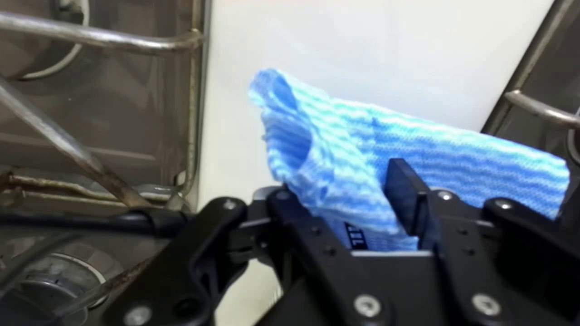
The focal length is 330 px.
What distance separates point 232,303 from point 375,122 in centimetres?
19.3

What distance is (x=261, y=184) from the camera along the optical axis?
0.707 feet

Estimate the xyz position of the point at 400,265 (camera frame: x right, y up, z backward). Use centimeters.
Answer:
(3.1, -2.9, -9.4)

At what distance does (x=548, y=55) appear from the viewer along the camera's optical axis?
0.593 feet

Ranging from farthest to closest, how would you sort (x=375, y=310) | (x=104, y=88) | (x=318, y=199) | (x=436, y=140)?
(x=104, y=88)
(x=436, y=140)
(x=318, y=199)
(x=375, y=310)

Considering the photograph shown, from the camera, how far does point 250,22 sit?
0.549ft

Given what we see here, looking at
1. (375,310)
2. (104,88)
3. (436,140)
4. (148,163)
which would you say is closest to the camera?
(375,310)

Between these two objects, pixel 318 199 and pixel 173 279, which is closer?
pixel 173 279

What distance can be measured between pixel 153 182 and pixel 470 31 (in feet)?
0.685

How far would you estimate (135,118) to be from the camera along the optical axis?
0.663ft

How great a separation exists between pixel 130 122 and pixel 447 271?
189 mm

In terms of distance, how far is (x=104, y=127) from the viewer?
20.5cm

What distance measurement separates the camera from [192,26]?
6.74 inches

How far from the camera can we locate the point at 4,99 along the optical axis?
0.150 metres

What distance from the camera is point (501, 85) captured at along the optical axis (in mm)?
187

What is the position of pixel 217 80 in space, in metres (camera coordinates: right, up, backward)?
(-0.039, 0.045, -0.181)

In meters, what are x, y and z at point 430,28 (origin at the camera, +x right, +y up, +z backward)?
(0.072, 0.069, -0.170)

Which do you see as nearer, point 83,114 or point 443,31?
point 443,31

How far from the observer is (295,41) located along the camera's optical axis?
172 mm

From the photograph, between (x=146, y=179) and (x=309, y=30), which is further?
(x=146, y=179)

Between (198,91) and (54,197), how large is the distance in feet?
0.409

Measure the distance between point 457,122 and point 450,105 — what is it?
0.041 ft

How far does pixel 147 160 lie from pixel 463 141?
18.3cm
